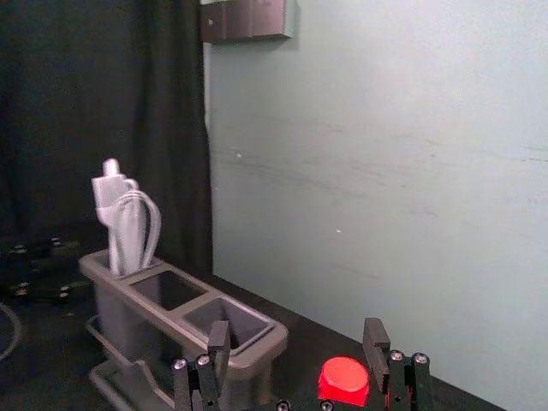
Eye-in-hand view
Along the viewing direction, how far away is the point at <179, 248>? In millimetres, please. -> The camera is 1065mm from the point at <179, 248>.
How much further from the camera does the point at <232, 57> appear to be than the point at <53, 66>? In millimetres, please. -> It's 149mm farther away.
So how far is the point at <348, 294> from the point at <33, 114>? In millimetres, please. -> Roughly 841mm in a straight line.
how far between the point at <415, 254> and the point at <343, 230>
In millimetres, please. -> It's about 169mm.
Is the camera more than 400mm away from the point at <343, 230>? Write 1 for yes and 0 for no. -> 1
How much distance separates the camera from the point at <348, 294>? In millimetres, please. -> Its depth is about 840mm.
